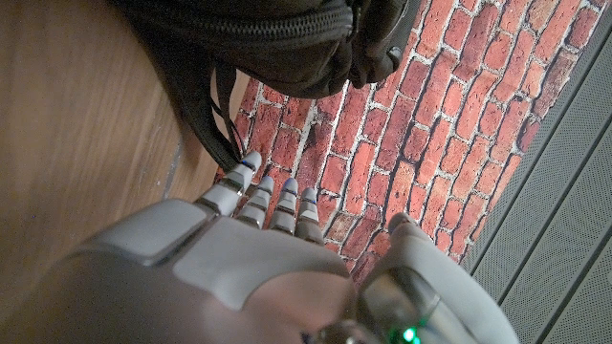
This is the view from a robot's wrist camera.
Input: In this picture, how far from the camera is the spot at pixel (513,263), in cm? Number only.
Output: 120.2
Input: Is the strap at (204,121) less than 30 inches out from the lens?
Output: yes
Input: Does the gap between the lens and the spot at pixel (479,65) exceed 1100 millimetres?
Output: no
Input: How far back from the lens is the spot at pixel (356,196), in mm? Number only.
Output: 575
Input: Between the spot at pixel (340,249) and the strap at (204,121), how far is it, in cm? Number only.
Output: 51.0
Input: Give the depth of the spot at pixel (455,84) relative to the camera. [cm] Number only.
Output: 59.0
